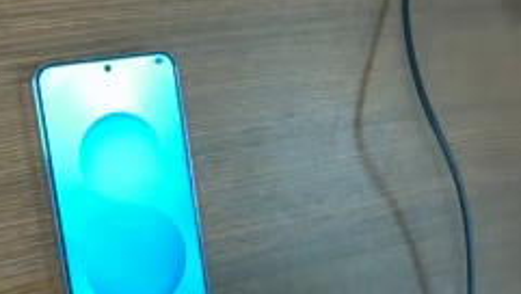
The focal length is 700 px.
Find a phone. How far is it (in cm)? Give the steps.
Location: (109, 107)
Endpoints: (58, 223), (194, 202)
Size in pixels = sqrt((194 - 58)**2 + (223 - 202)**2) = 138 px
True size ~ 6.8 cm
Distance = focal length * true size / size in pixels = 700 * 6.8 / 138 = 34.5 cm
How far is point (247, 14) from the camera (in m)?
0.366
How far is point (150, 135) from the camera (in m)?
0.333
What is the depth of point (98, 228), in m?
0.324
